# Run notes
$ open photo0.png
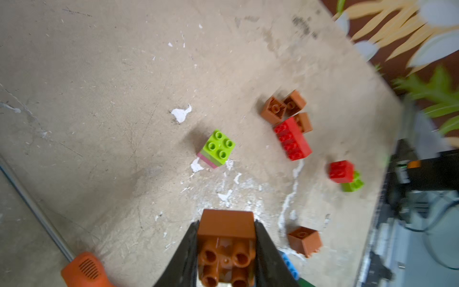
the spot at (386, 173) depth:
37 cm
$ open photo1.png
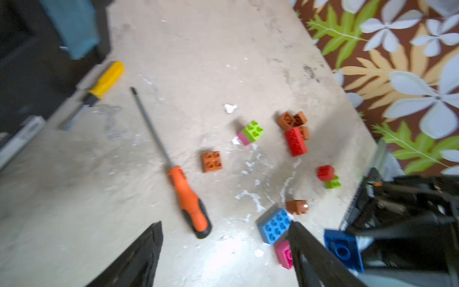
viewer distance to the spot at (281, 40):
55 cm
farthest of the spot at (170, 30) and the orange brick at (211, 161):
The spot at (170, 30)
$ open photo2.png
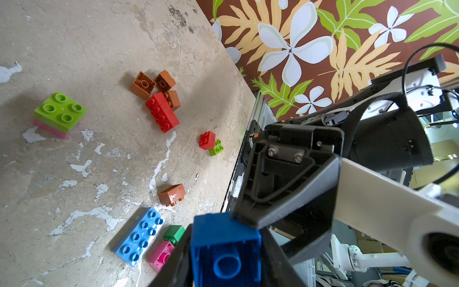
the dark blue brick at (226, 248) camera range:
8 cm
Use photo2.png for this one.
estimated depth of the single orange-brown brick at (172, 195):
26 cm
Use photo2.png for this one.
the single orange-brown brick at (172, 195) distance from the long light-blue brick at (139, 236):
7 cm
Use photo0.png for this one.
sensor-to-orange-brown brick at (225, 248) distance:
8 cm
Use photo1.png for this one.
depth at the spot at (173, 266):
23 cm
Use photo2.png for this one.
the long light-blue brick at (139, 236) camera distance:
22 cm
